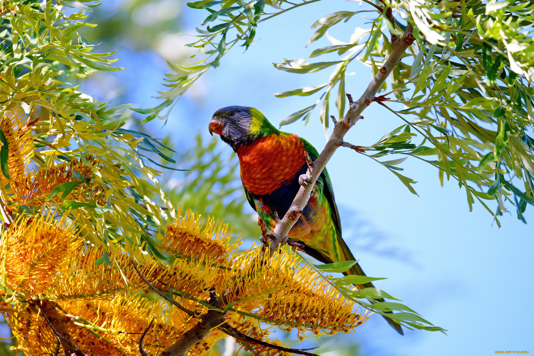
2.4in of clearance, enough for the rainbow lorikeet at pixel (281,184)?
Answer:
no
Measure the rainbow lorikeet at pixel (281,184) for me, longest side.
Answer:
10.8in
